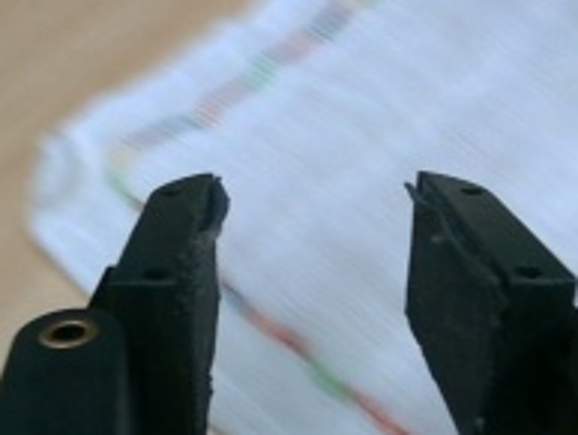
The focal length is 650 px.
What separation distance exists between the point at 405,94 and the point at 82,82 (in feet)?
0.36

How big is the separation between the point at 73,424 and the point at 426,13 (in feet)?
0.67

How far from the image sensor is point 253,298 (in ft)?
0.58

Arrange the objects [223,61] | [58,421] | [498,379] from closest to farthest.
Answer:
1. [58,421]
2. [498,379]
3. [223,61]

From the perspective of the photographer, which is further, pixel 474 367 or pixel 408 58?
pixel 408 58

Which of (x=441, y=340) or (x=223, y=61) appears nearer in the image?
(x=441, y=340)

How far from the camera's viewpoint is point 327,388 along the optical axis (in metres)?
0.16

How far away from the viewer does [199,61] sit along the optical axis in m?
0.23

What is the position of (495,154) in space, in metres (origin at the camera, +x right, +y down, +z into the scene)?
(0.061, -0.019, 0.196)

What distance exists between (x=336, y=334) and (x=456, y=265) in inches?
3.21

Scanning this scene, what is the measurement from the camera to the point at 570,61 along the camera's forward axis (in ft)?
0.70

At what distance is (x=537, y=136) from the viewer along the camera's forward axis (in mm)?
198

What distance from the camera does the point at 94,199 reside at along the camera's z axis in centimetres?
19.9

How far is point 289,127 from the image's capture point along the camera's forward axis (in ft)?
0.68

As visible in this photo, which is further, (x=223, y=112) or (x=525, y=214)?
(x=223, y=112)

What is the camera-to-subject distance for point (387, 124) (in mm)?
205

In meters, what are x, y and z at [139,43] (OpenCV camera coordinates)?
(-0.054, -0.062, 0.235)

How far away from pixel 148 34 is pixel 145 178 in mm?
65

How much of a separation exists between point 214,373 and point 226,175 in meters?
0.06

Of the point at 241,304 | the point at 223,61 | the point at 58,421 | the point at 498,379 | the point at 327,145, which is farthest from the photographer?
the point at 223,61

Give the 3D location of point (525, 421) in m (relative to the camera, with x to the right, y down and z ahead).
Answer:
(0.030, 0.026, 0.083)

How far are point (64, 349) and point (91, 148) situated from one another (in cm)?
15.0

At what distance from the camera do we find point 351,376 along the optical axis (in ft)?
0.53
